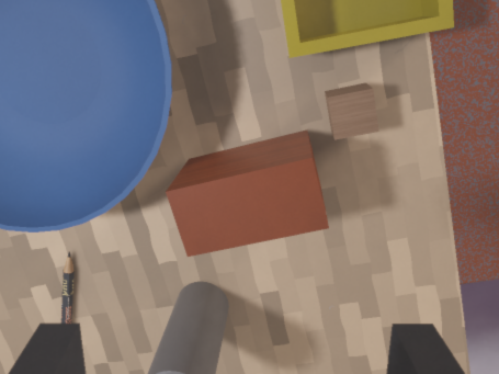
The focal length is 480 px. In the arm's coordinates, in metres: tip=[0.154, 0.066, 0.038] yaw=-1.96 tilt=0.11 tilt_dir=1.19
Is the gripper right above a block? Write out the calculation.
Block: pixel (248, 195)
Spot straight below the gripper: (262, 178)
Gap right in the image ≈ -0.007 m
Gap up in the image ≈ -0.009 m
Image right, in the arm's axes = (cos(yaw), sin(yaw)) = (cos(-1.96), sin(-1.96)) = (-0.379, -0.925)
Image up, in the arm's axes = (-sin(yaw), cos(yaw)) = (0.925, -0.379)
Move = gap right × image right + gap up × image up = -0.007 × (-0.379, -0.925) + (-0.009) × (0.925, -0.379) = (-0.006, 0.010) m
New position = tip + move = (0.154, 0.066) + (-0.006, 0.010) = (0.148, 0.076) m
Length of the move = √((-0.006)² + 0.010²) = 0.012 m
Lined up (within 0.02 m)? 0.012 < 0.02, so yes
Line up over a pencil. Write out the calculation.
Pencil: pixel (67, 291)
Spot straight below the gripper: (262, 178)
Gap right in the image ≈ -0.135 m
Gap up in the image ≈ -0.104 m
Image right, in the arm's axes = (cos(yaw), sin(yaw)) = (cos(-1.96), sin(-1.96)) = (-0.379, -0.925)
Image up, in the arm's axes = (-sin(yaw), cos(yaw)) = (0.925, -0.379)
Move = gap right × image right + gap up × image up = -0.135 × (-0.379, -0.925) + (-0.104) × (0.925, -0.379) = (-0.045, 0.164) m
New position = tip + move = (0.154, 0.066) + (-0.045, 0.164) = (0.109, 0.230) m
Length of the move = √((-0.045)² + 0.164²) = 0.170 m
Lined up before the move (within 0.02 m)? 0.170 ≥ 0.02, so no
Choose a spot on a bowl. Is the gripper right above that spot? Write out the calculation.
Bowl: pixel (21, 93)
Spot straight below the gripper: (262, 178)
Gap right in the image ≈ -0.151 m
Gap up in the image ≈ 0.030 m
Image right, in the arm's axes = (cos(yaw), sin(yaw)) = (cos(-1.96), sin(-1.96)) = (-0.379, -0.925)
Image up, in the arm's axes = (-sin(yaw), cos(yaw)) = (0.925, -0.379)
Move = gap right × image right + gap up × image up = -0.151 × (-0.379, -0.925) + 0.030 × (0.925, -0.379) = (0.085, 0.128) m
New position = tip + move = (0.154, 0.066) + (0.085, 0.128) = (0.239, 0.194) m
Length of the move = √(0.085² + 0.128²) = 0.154 m
Lined up (within 0.02 m)? 0.154 ≥ 0.02, so no
